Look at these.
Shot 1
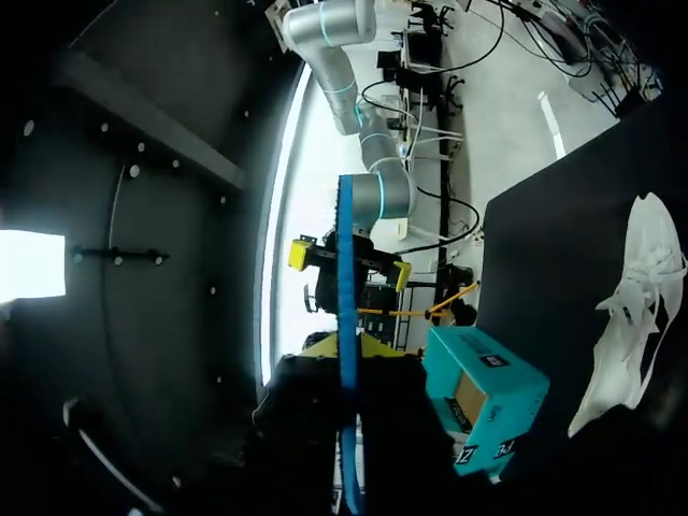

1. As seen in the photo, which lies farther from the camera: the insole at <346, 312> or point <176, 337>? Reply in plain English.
My answer is point <176, 337>.
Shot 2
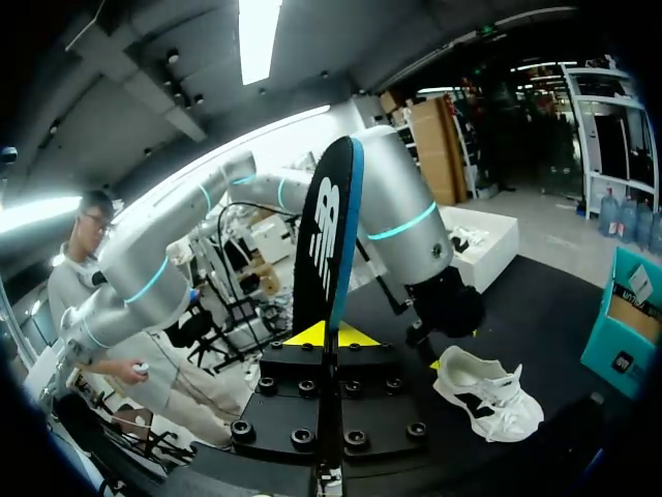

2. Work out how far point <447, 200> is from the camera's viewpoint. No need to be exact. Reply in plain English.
Looks like 10 ft.
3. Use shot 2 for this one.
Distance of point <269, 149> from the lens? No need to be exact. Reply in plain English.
Close to 14 ft.
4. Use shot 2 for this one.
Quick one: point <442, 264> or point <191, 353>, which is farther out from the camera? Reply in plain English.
I think point <191, 353>.
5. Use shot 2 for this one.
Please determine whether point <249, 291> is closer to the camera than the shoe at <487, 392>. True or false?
False.
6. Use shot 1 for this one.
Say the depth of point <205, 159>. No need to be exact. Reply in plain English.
7 ft or so.
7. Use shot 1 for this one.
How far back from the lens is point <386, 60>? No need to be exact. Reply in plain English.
10 ft or so.
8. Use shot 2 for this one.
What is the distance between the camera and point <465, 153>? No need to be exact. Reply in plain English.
9 ft, roughly.
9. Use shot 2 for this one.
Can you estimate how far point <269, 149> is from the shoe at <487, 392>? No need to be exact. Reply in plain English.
That's roughly 16 ft.
